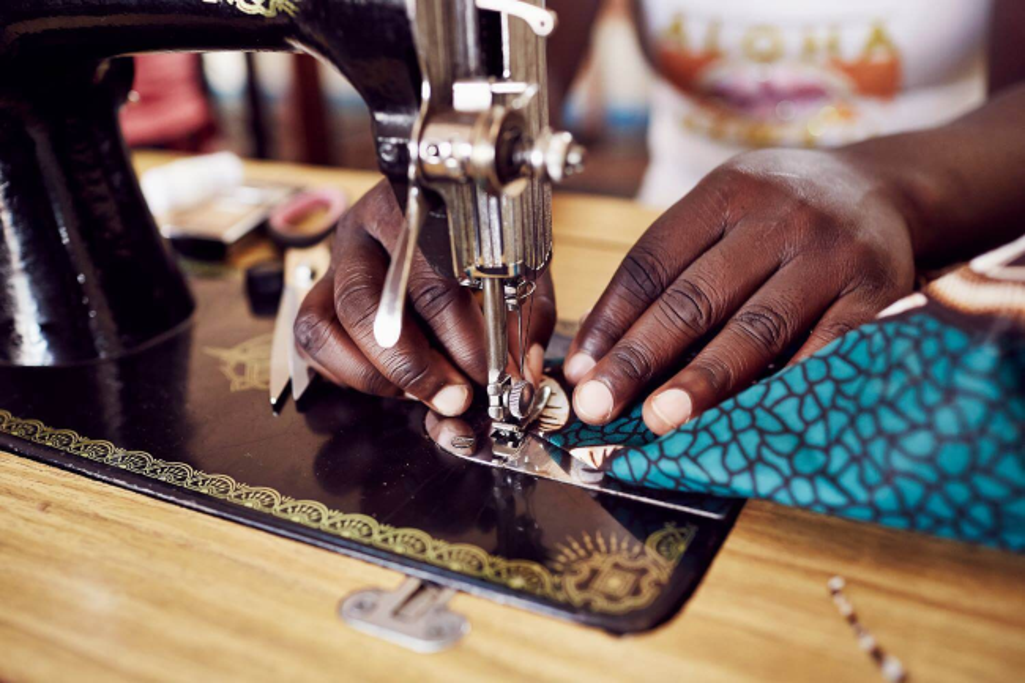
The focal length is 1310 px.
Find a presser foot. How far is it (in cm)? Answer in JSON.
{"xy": [518, 429], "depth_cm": 41.9}
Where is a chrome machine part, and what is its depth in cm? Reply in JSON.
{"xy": [407, 615], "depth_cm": 36.3}
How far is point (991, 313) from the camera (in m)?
0.353
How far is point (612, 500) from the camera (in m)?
0.396
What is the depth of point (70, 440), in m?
0.446
